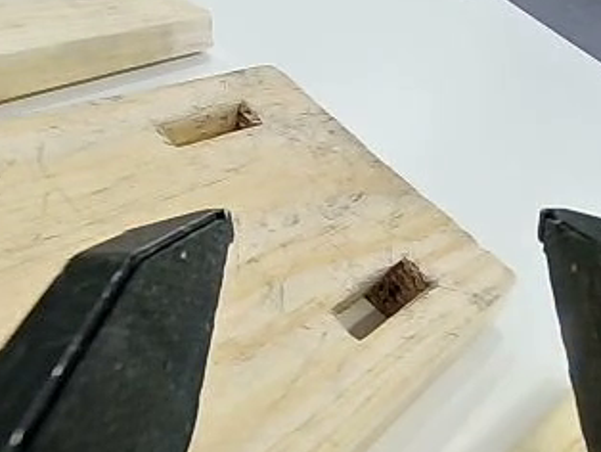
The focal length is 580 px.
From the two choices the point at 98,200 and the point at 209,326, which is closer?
the point at 209,326

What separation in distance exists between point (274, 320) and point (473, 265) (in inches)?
2.90

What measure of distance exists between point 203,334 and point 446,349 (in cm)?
9.8

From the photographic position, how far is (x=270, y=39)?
1.029 feet

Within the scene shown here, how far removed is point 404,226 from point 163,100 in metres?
0.097

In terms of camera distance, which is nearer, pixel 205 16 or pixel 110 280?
pixel 110 280

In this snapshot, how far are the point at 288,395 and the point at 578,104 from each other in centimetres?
30.9

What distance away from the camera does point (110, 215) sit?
175 mm

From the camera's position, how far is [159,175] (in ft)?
0.623

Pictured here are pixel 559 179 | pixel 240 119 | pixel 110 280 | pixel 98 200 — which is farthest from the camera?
pixel 559 179

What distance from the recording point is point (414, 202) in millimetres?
208

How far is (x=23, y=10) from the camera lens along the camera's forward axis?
24.1cm

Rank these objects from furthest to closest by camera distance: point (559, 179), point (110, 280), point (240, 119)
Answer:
point (559, 179) → point (240, 119) → point (110, 280)

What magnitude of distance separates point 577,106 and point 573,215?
1.018ft

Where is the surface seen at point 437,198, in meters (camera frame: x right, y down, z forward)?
(0.062, -0.013, 0.259)

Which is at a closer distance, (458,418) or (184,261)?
(184,261)

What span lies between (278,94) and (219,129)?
2.9cm

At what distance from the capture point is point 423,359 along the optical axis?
0.165 metres

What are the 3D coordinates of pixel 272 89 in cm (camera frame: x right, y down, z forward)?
(-1.1, -5.5, 23.6)

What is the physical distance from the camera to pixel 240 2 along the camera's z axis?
33.3cm

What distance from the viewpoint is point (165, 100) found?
216mm

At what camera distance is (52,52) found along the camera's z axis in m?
0.231

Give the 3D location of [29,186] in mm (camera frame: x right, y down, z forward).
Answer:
(-75, -11, 177)
